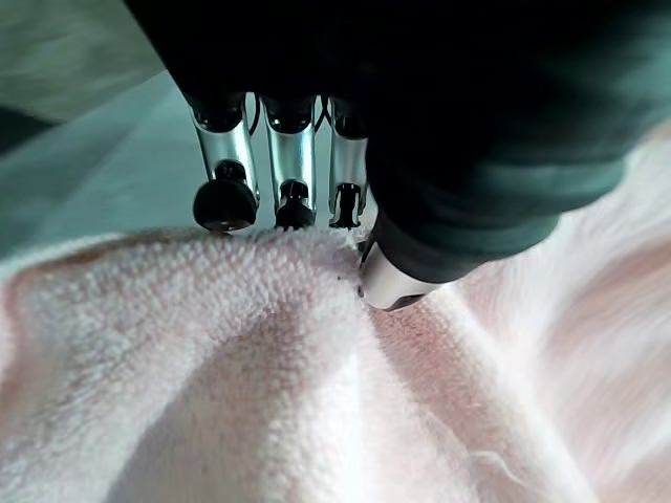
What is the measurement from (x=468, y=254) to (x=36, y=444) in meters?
0.16

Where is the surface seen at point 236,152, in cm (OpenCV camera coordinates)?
(-4.2, -4.7, 13.1)

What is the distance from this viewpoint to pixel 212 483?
0.389ft

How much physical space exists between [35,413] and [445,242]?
6.24 inches

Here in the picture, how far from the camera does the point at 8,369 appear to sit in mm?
127

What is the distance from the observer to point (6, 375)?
12.6 centimetres

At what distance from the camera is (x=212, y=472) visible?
0.392 ft

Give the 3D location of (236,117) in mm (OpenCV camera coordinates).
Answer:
(-39, -56, 121)

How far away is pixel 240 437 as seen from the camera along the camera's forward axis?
12.0 centimetres

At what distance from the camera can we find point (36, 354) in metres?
0.13

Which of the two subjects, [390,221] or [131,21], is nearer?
[390,221]

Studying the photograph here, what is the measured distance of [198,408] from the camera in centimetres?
12.5

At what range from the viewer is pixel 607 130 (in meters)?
0.04

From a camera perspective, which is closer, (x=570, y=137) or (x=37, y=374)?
(x=570, y=137)

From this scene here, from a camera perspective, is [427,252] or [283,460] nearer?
[427,252]

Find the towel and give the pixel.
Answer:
[263, 355]

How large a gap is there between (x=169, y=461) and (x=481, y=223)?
0.13 m

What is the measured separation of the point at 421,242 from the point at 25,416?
0.16m
